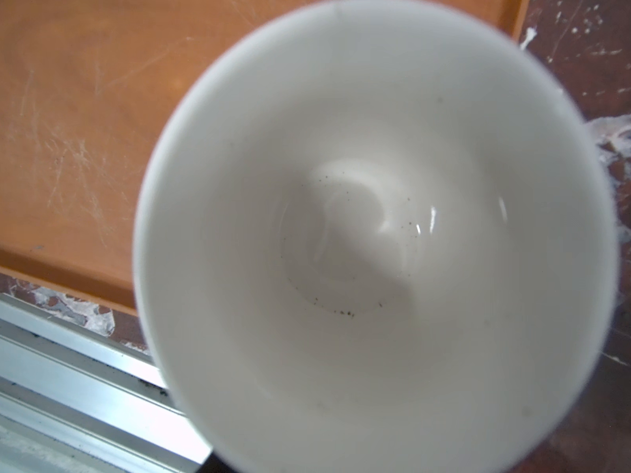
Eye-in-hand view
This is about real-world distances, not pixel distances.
The direct distance between the point at column 79, row 226 and the point at column 589, row 55 works out to 27.1 centimetres.
Measured from the camera, the point at column 118, row 330 is 15.0 centimetres away.
From the viewpoint of this photo, the point at column 277, row 389 is 6.6 centimetres away.
The distance between the lens and the point at column 589, row 55 is 12.6 centimetres.
